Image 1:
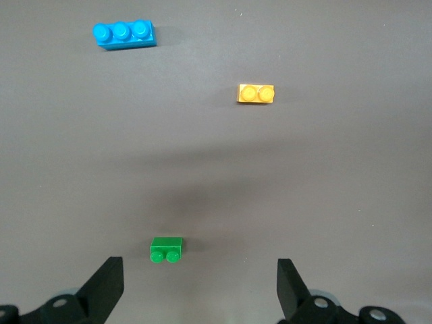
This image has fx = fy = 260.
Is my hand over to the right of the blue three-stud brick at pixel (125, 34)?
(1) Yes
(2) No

(1) Yes

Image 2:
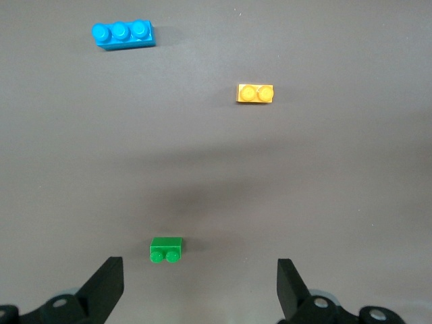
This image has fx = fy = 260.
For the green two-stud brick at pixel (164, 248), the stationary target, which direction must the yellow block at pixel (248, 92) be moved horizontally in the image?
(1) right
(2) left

(2) left

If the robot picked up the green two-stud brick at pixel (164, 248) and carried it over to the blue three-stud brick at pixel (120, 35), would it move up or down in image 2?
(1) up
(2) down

(1) up

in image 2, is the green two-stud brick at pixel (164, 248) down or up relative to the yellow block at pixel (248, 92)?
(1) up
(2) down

(2) down

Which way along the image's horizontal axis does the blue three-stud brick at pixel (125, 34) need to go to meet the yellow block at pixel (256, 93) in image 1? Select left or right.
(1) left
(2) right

(2) right

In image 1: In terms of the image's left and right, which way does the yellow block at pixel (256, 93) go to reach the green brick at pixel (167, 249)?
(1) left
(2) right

(1) left

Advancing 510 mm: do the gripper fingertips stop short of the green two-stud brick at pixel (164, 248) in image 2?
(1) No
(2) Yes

(1) No

